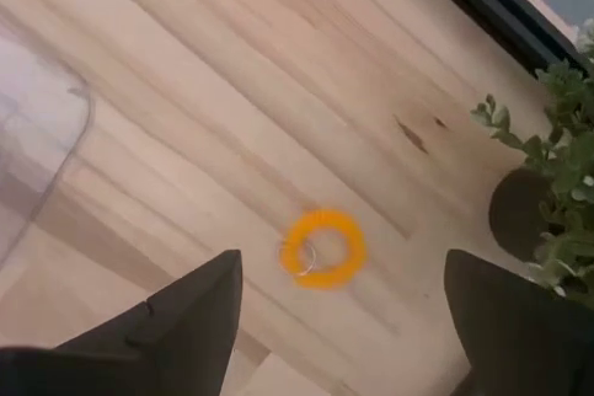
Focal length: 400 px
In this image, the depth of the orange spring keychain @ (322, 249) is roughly 0.26 meters.
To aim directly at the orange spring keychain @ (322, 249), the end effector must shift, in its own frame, down.
